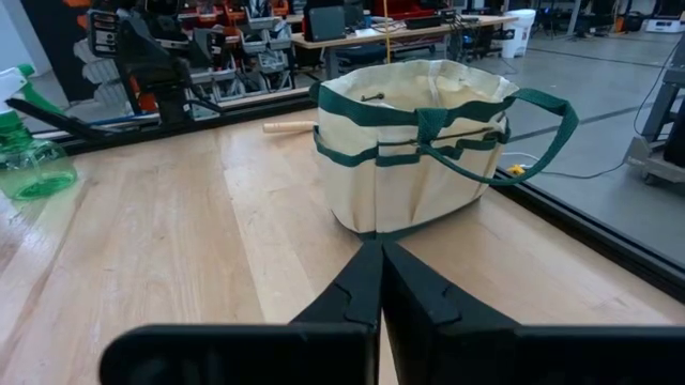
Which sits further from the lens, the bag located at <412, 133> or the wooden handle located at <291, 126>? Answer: The wooden handle is deeper.
